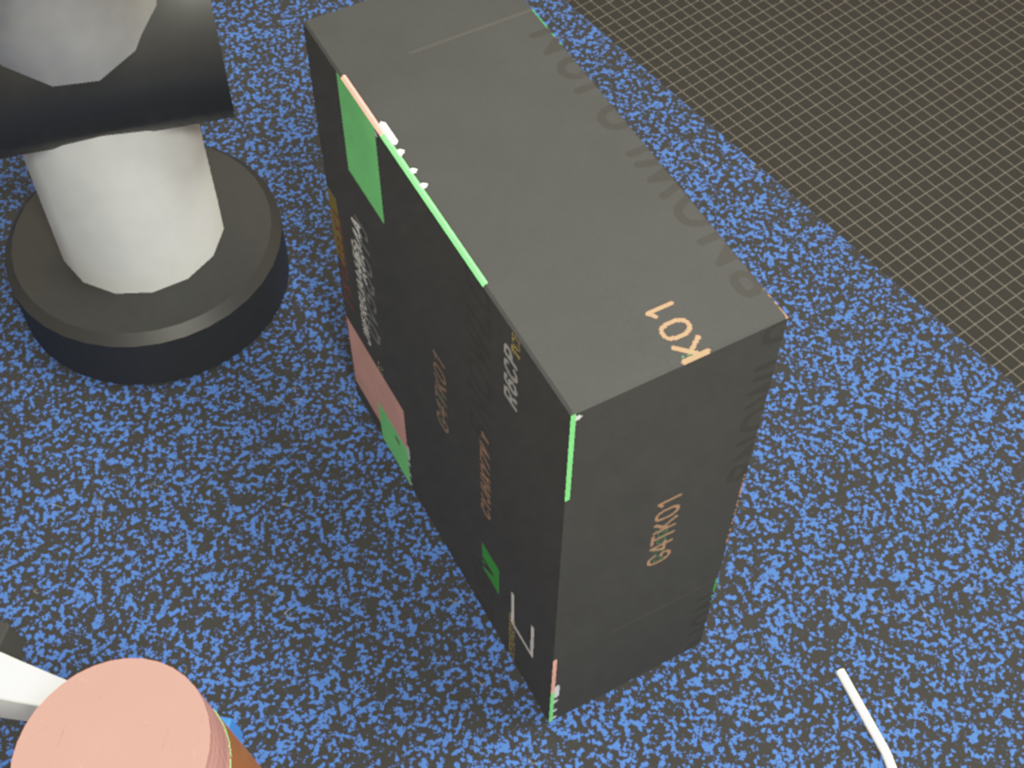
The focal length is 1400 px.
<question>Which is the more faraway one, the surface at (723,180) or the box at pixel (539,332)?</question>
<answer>The surface at (723,180)</answer>
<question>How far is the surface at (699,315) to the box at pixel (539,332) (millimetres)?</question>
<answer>42 millimeters</answer>
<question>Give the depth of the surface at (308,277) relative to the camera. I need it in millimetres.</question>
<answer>636 millimeters</answer>
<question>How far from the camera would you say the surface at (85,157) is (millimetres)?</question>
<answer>520 millimeters</answer>
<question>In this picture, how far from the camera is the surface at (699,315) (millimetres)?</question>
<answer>367 millimeters</answer>
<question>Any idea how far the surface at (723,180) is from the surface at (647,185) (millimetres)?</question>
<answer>289 millimeters</answer>
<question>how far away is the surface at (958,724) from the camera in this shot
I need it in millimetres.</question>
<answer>515 millimeters</answer>
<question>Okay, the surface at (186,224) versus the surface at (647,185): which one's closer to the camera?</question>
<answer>The surface at (647,185)</answer>
